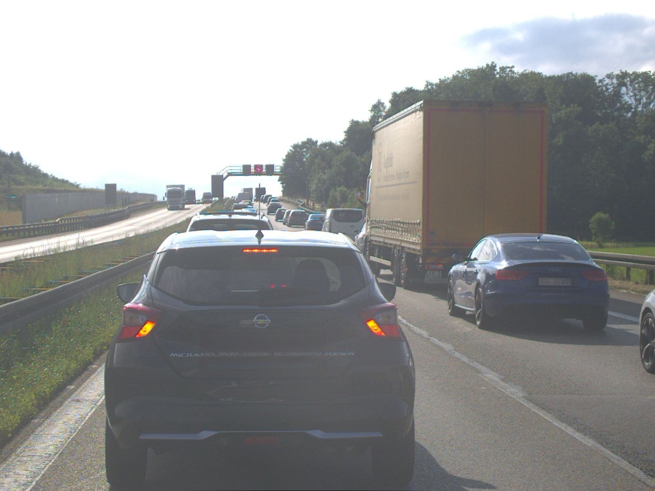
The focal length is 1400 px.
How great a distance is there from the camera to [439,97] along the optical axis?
92.8ft

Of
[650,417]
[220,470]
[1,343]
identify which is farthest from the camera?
[1,343]

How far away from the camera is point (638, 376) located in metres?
14.3

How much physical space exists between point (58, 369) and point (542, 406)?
447 centimetres

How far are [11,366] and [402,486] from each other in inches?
206

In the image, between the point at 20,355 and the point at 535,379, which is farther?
the point at 535,379

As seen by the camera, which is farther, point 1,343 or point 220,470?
point 1,343

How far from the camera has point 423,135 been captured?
99.9 feet

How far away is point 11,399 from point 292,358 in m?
4.07

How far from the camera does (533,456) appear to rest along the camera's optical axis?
9334 mm

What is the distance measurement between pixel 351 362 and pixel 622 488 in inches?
72.4

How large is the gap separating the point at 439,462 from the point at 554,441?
1.32m

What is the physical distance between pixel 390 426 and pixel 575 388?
5.83 meters

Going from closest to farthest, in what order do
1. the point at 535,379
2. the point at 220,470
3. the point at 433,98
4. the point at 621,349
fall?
the point at 220,470 → the point at 535,379 → the point at 621,349 → the point at 433,98

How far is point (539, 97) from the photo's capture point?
28.6 m

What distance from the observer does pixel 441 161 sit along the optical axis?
2841cm

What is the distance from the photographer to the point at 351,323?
754cm

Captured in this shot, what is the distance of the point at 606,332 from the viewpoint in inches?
788

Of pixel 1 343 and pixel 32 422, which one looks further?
pixel 1 343

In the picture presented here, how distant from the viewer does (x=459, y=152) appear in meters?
28.4

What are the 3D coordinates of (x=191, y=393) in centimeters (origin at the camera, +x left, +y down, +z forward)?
(73, 79, 750)

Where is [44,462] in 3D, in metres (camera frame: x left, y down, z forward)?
(1.80, 1.37, 8.87)

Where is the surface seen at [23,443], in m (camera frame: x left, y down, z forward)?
(2.09, 1.35, 9.60)
